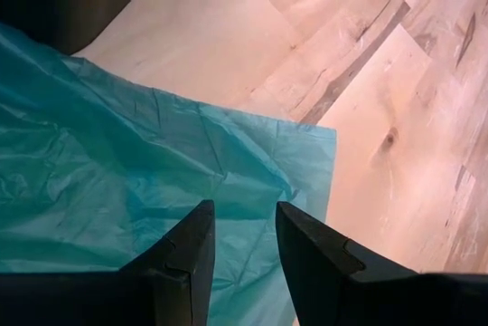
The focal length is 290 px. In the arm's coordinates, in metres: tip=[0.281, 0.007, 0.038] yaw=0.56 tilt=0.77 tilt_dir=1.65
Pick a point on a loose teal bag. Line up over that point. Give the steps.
Loose teal bag: pixel (66, 163)
Spot straight below the gripper: (209, 228)
Error right in the image: about -0.068 m
Error up in the image: about 0.026 m
Image right, in the arm's axes = (cos(yaw), sin(yaw)) = (cos(0.56), sin(0.56)) = (0.847, 0.531)
Image up, in the arm's axes = (-sin(yaw), cos(yaw)) = (-0.531, 0.847)
Move = error right * image right + error up * image up = -0.068 * (0.847, 0.531) + 0.026 * (-0.531, 0.847) = (-0.071, -0.014) m
New position = tip + move = (0.281, 0.007) + (-0.071, -0.014) = (0.210, -0.007) m
Length of the move = sqrt((-0.071)^2 + (-0.014)^2) = 0.072 m
Lined up already (within 0.02 m)? 0.072 >= 0.02, so no
